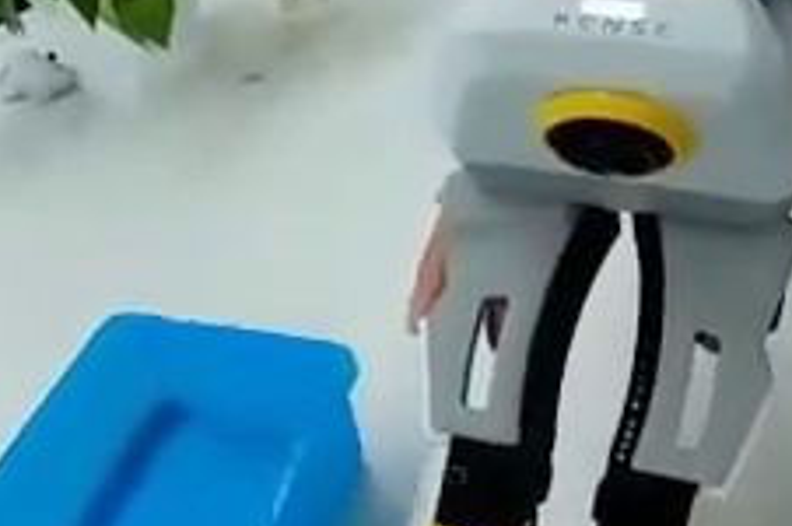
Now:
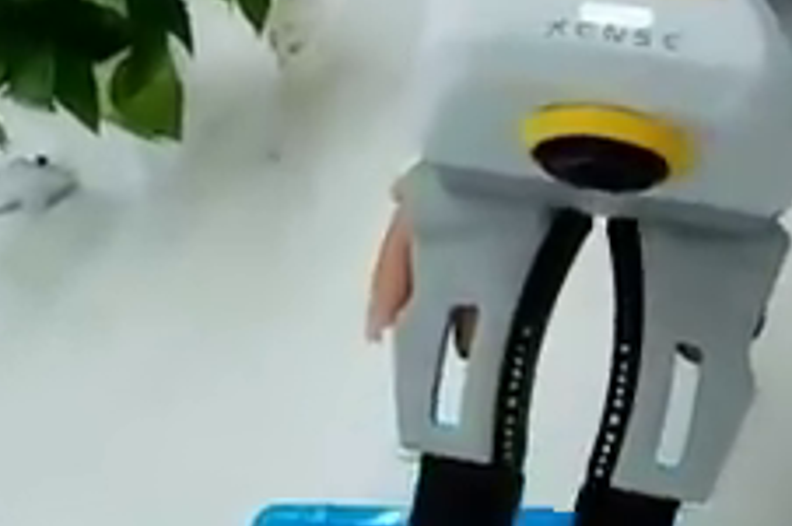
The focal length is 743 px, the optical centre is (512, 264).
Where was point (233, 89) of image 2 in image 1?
[238, 21]
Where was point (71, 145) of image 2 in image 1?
[76, 44]
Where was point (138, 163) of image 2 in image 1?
[133, 68]
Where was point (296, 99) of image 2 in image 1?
[291, 36]
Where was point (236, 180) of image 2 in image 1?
[214, 96]
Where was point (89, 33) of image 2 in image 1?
out of view
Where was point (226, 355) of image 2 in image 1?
[152, 228]
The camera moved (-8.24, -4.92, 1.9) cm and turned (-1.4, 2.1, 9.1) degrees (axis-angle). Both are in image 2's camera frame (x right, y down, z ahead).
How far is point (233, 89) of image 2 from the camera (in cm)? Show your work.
In image 1: (238, 21)
Lens distortion: too large to triangulate
Depth ≈ 73.8 cm
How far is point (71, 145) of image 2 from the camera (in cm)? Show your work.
In image 1: (76, 44)
Lens distortion: too large to triangulate
Depth ≈ 59.2 cm
